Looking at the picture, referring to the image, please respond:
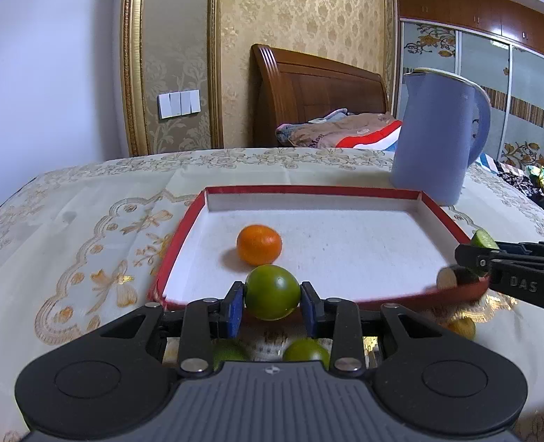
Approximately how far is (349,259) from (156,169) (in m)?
0.43

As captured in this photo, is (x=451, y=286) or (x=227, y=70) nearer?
(x=451, y=286)

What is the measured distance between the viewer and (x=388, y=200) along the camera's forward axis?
35.1 centimetres

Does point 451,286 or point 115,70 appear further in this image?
point 115,70

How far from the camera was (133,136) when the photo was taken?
2.492ft

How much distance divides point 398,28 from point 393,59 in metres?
0.88

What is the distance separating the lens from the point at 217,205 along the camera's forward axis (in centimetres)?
34.2

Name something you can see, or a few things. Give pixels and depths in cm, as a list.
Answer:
- green citrus (272, 292): 13.2 cm
- orange (259, 244): 24.6 cm

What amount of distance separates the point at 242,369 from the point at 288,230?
257 mm

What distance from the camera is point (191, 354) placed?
0.06 metres

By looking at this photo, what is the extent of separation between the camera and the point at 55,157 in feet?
2.05

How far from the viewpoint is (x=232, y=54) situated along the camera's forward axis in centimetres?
99.1

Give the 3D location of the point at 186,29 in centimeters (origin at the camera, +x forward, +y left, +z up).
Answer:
(74.2, 31.4, 70.9)

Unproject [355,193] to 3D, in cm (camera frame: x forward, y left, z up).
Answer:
(34.7, -11.4, 3.8)

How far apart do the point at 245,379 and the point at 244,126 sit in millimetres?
1249

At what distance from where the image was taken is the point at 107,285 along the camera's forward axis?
22.3 centimetres

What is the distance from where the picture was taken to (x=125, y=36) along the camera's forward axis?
58.0 centimetres

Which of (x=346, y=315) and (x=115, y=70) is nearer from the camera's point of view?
(x=346, y=315)
